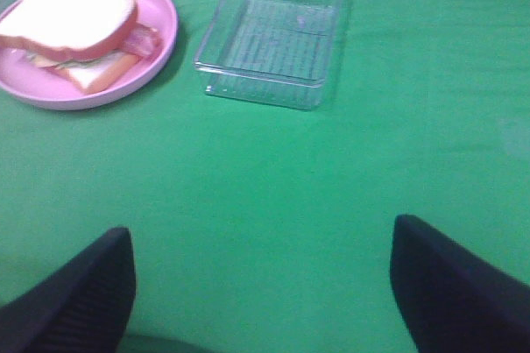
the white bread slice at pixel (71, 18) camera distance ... 47 centimeters
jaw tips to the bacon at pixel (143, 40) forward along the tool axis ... 39 centimeters
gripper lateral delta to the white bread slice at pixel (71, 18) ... left by 19 centimeters
